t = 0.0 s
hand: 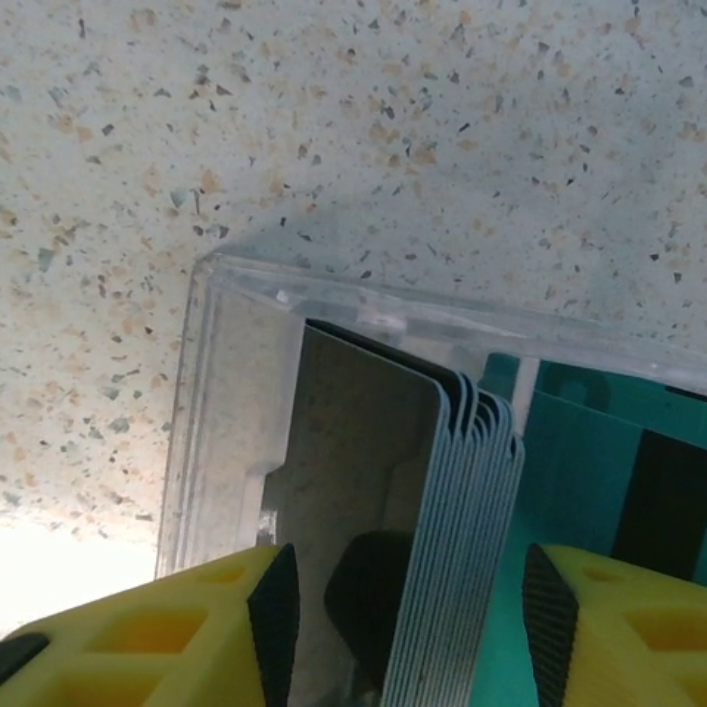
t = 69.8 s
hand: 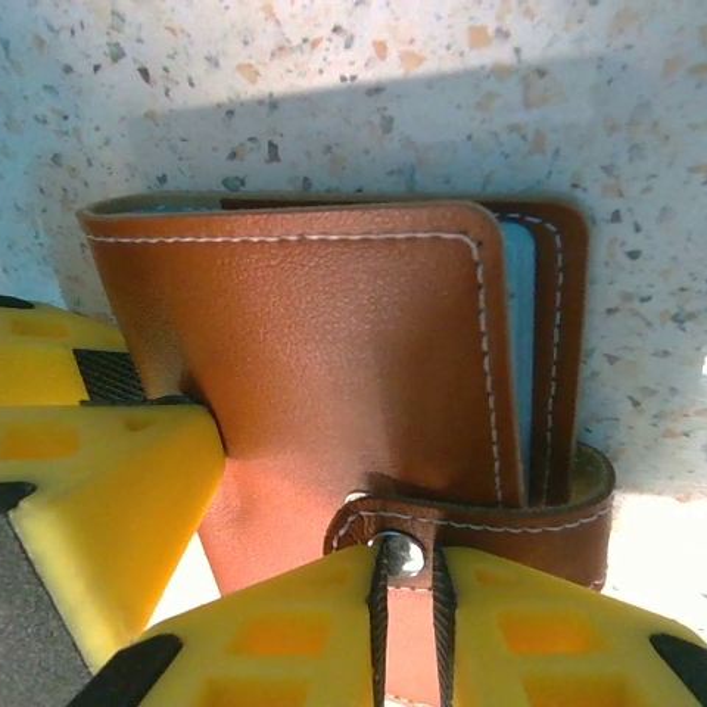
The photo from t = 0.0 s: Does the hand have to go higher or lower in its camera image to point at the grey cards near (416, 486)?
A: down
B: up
B
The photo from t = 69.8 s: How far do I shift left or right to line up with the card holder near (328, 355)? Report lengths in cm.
1.2 cm to the left.
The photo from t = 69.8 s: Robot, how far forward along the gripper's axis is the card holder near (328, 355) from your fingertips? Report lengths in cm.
0.7 cm.
